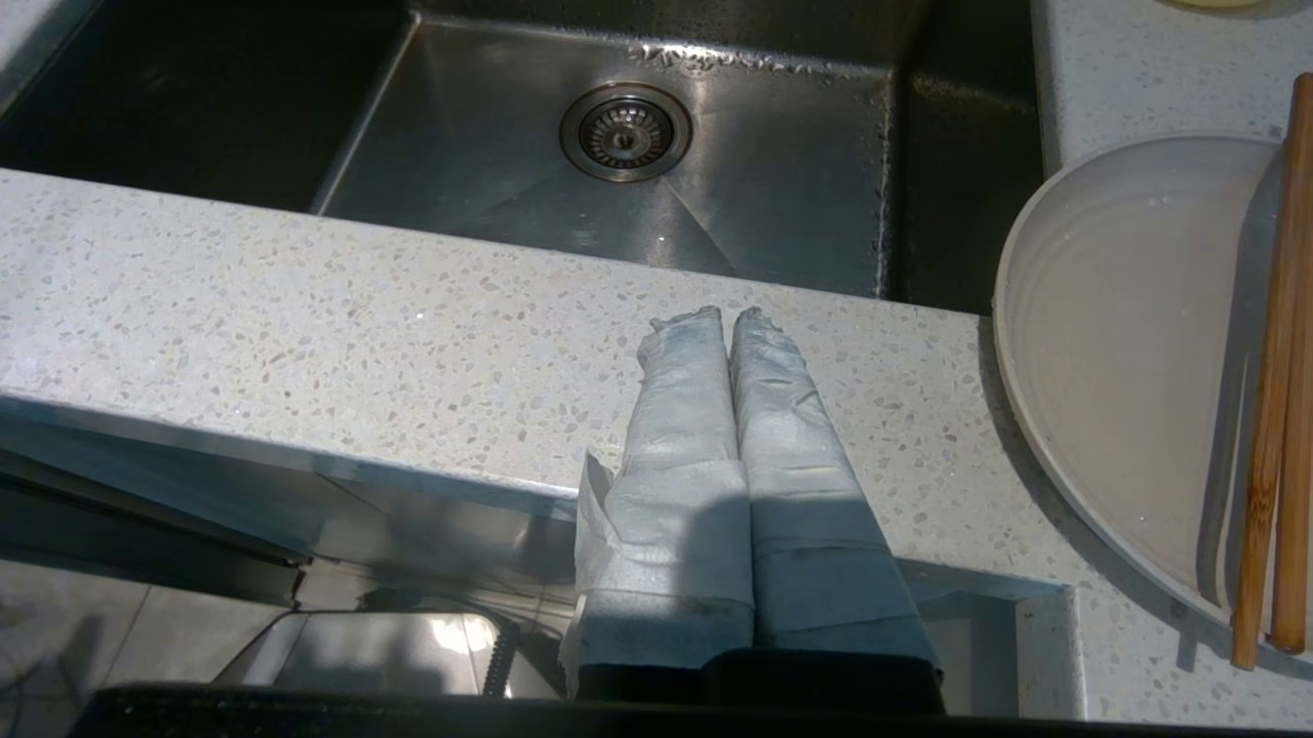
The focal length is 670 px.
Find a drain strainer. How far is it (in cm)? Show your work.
Pixel: (627, 129)
Opposite edges: (560, 132), (689, 132)
Size in the image = 689 - 560 = 129 px
Physical size ≈ 11.7 cm
Depth = focal length * physical size / size in the image = 670 * 11.7 / 129 = 60.8 cm
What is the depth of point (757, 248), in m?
0.55
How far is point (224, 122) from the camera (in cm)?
45.3
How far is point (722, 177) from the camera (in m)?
0.58
